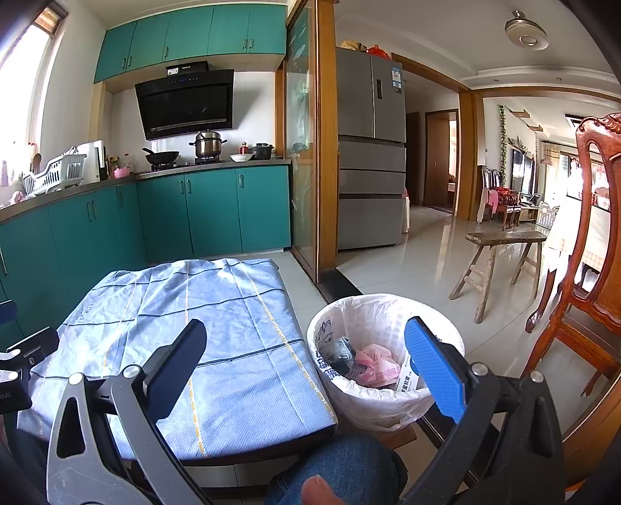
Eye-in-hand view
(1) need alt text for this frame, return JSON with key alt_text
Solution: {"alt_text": "Wide-angle view past black gripper arms of a kitchen with green cabinets, a blue cloth-covered table and a lined waste bin"}
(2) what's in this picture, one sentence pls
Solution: Gripper arms reach into a home kitchen with green cabinets, a cloth-covered table, a lined trash bin and a fridge, with a further room visible at the right.
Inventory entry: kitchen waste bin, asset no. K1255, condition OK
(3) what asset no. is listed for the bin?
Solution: K1255
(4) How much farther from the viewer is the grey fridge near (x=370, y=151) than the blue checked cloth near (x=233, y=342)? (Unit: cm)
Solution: 149.2cm
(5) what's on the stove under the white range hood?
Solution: The hood is black; a pot and a dark pan are under it.
